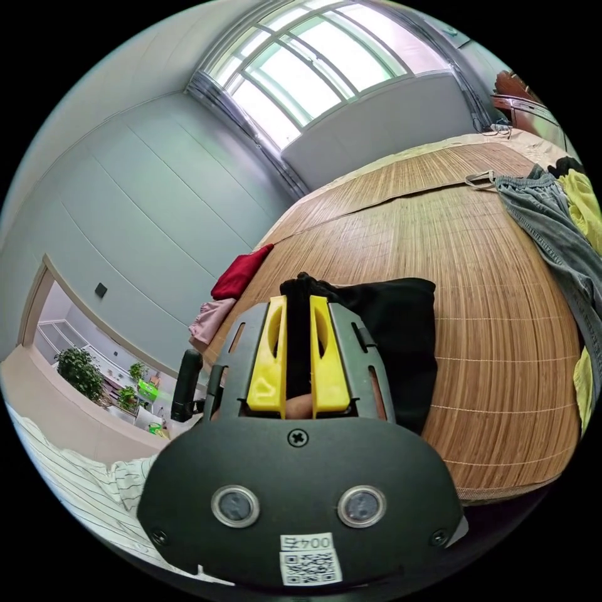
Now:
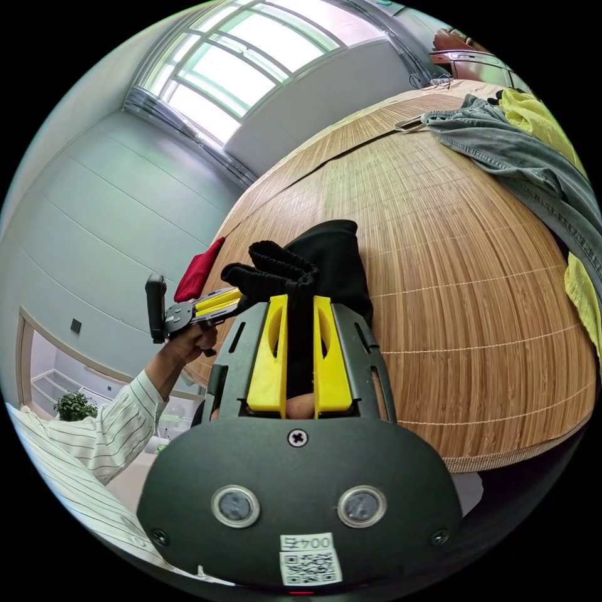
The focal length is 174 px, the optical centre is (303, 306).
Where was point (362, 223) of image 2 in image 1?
[436, 282]
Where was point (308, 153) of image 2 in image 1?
[370, 180]
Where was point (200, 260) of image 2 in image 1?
[244, 261]
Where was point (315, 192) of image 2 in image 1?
[384, 229]
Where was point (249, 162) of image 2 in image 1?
[304, 173]
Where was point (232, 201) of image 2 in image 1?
[282, 209]
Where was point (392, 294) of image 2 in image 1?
[458, 359]
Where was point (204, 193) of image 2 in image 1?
[255, 194]
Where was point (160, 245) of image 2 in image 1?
[203, 235]
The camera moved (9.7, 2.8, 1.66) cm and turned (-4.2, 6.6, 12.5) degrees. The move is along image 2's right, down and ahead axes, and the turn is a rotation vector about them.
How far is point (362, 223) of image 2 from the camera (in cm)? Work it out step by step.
In image 1: (436, 282)
Lens distortion: too large to triangulate
Estimated depth ≈ 27.2 cm
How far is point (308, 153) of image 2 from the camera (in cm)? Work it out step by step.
In image 1: (370, 180)
Lens distortion: too large to triangulate
Estimated depth ≈ 78.1 cm
